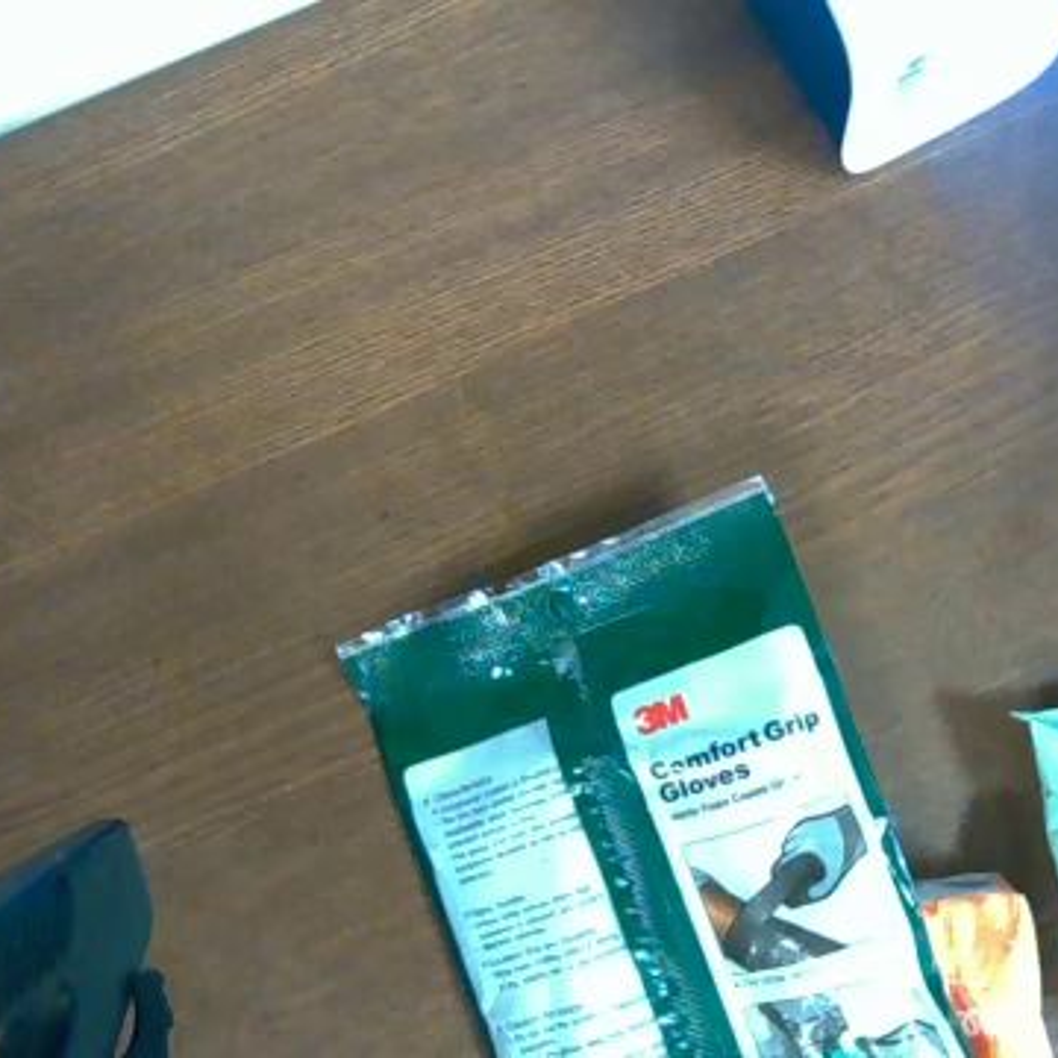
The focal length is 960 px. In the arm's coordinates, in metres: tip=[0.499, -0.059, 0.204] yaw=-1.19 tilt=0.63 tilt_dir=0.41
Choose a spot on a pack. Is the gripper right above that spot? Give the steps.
Pack: pixel (642, 806)
Going straight down, the gripper lands at: (630, 756)
Gap right in the picture ≈ 0.003 m
Gap up in the picture ≈ -0.014 m
Picture right, in the arm's axes = (cos(yaw), sin(yaw)) = (cos(-1.19), sin(-1.19)) = (0.372, -0.928)
Picture up, in the arm's axes = (-sin(yaw), cos(yaw)) = (0.928, 0.372)
Move = gap right · picture right + gap up · picture up = 0.003 · (0.372, -0.928) + (-0.014) · (0.928, 0.372) = (-0.012, -0.008) m
Target = tip + move = (0.499, -0.059) + (-0.012, -0.008) = (0.487, -0.067) m
Distance to move = √((-0.012)² + (-0.008)²) = 0.014 m
Lined up (within 0.02 m)? 0.014 < 0.02, so yes
